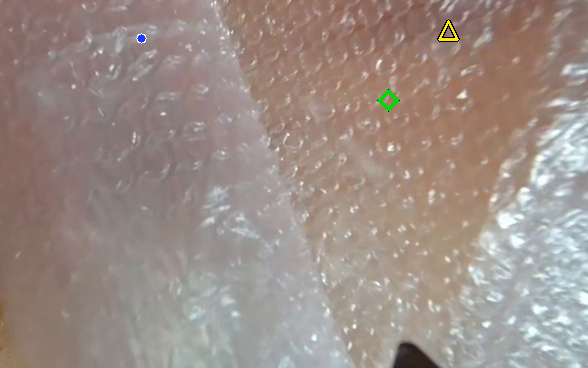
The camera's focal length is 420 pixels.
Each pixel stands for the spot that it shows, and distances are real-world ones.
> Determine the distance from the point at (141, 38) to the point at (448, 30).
around 11.1 cm
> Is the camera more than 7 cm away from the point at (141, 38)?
yes
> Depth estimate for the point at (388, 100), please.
around 17.7 cm
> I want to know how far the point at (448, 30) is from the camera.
around 16.6 cm
